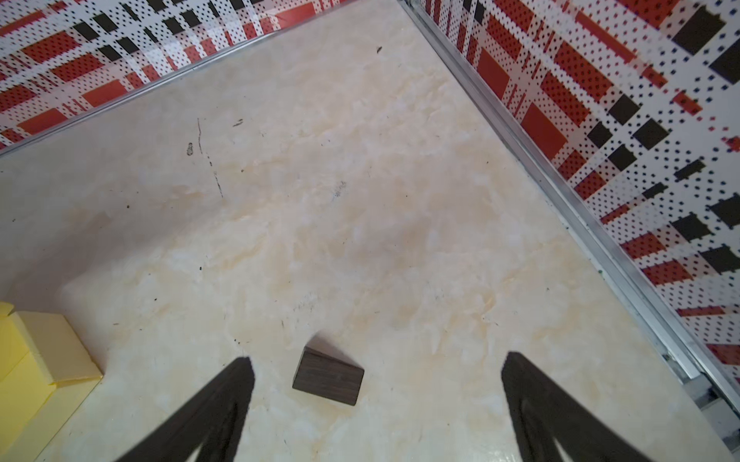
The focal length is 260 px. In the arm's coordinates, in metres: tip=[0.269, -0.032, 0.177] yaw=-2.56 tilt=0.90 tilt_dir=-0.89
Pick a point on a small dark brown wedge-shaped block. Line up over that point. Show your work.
Small dark brown wedge-shaped block: at (328, 377)
Where the gripper would land: (394, 359)
Offset right in the picture ~ -0.060 m
Offset up in the picture ~ -0.015 m
Picture right, in the arm's axes = (cos(yaw), sin(yaw)) = (cos(-2.56), sin(-2.56)) = (-0.836, -0.549)
Picture up, in the arm's axes = (-sin(yaw), cos(yaw)) = (0.549, -0.836)
Move = offset right * picture right + offset up * picture up = -0.060 * (-0.836, -0.549) + (-0.015) * (0.549, -0.836) = (0.042, 0.045) m
New position = tip + move = (0.269, -0.032) + (0.042, 0.045) = (0.311, 0.013) m
Distance to move = sqrt(0.042**2 + 0.045**2) = 0.062 m
Lined up before moving (within 0.02 m)? 0.062 >= 0.02, so no
